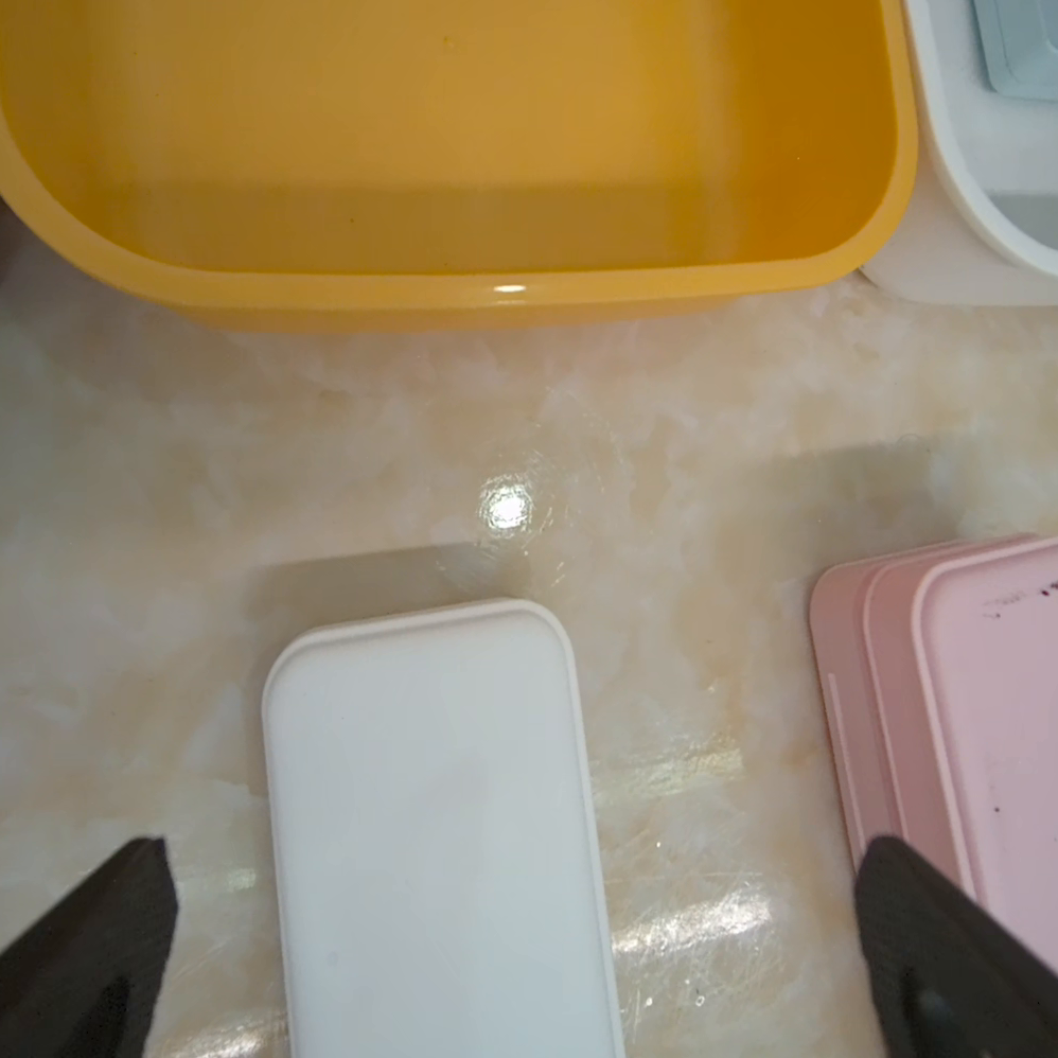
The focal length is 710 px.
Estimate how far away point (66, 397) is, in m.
0.212
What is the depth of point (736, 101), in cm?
27.2
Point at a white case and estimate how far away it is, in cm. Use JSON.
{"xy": [437, 850], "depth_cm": 19.3}
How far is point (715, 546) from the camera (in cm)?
25.9
